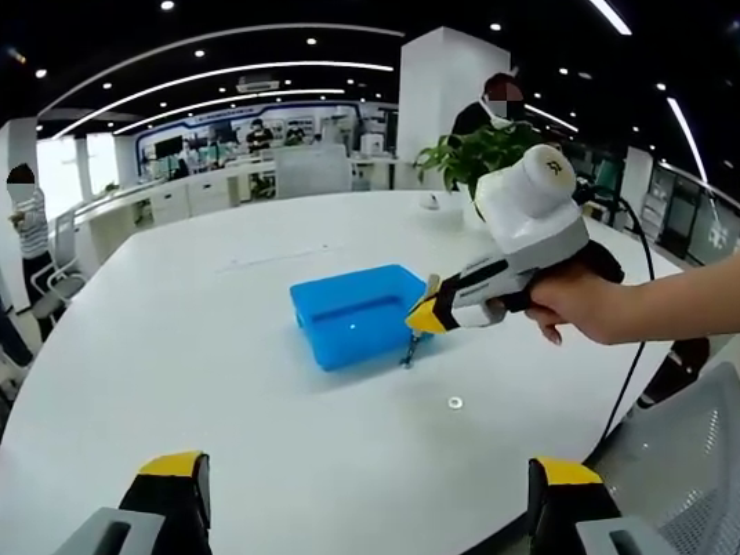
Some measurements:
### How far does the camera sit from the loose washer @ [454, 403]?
26.9 centimetres

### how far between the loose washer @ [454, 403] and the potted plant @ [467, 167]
61.4 centimetres

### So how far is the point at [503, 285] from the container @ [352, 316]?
23.9 centimetres

